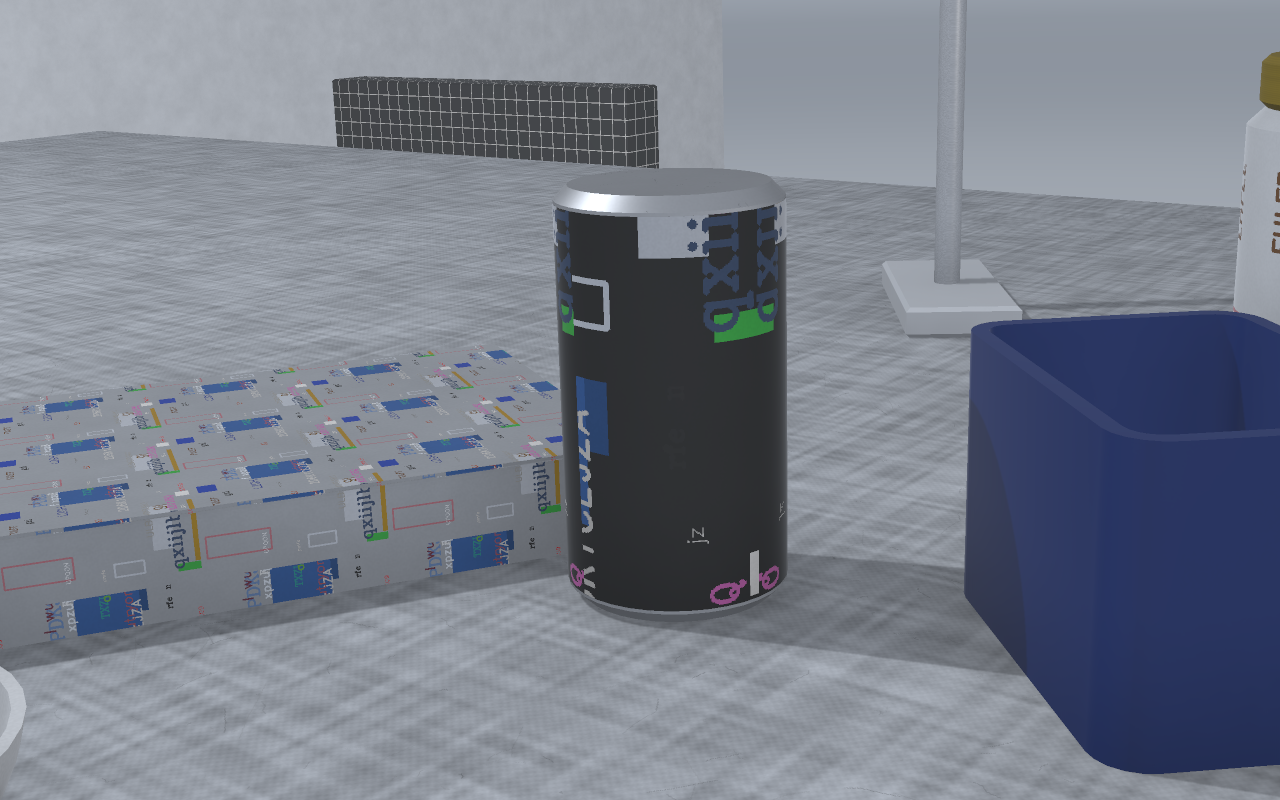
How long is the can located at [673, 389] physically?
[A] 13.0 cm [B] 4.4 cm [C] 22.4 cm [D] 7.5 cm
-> A
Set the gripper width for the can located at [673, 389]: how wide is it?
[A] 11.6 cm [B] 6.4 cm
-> B
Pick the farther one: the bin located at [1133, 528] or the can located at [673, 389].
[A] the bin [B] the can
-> B
